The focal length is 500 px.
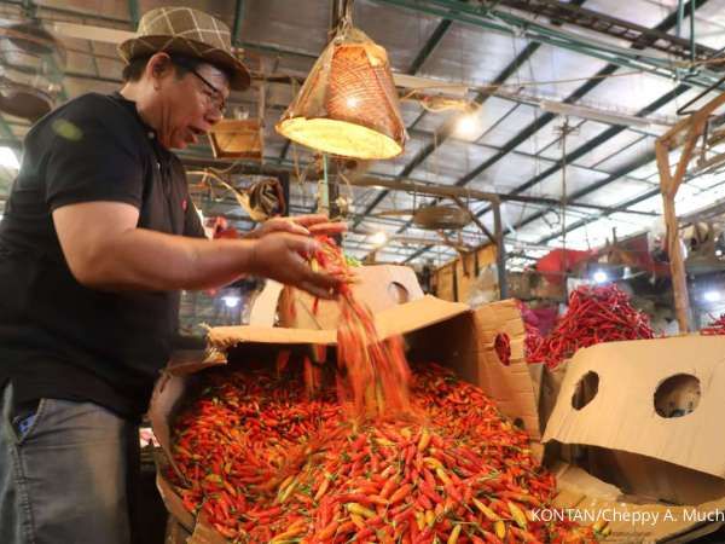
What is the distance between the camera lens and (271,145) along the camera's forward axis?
11.3 m

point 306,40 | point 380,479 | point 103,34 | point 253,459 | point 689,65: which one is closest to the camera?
point 380,479

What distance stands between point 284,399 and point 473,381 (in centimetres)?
89

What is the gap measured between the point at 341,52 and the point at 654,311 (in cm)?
996

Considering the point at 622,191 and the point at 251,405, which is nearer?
the point at 251,405

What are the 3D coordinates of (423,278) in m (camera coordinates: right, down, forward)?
(1.17, 0.13, 9.64)

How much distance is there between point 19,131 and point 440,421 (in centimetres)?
1222

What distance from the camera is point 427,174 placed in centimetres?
1276

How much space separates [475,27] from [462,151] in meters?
4.36

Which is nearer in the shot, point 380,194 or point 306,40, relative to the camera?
point 306,40

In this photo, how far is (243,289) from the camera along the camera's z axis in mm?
11139

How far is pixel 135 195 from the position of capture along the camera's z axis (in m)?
1.27

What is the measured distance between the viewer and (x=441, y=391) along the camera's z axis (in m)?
2.34

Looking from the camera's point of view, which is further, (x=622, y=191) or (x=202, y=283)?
(x=622, y=191)

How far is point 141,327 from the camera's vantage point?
5.14 ft

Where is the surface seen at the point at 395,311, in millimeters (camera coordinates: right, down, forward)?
(159, 190, 2404)

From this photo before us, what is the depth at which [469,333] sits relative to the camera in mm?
2396

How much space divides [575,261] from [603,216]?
5257 millimetres

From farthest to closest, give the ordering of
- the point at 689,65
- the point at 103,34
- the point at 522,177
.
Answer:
1. the point at 522,177
2. the point at 689,65
3. the point at 103,34

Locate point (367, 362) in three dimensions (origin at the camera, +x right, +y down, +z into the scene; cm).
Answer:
(2, 36, 202)

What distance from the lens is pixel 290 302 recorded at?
296 cm

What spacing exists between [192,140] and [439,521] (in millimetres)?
1473

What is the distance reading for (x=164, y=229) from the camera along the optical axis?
5.31 ft
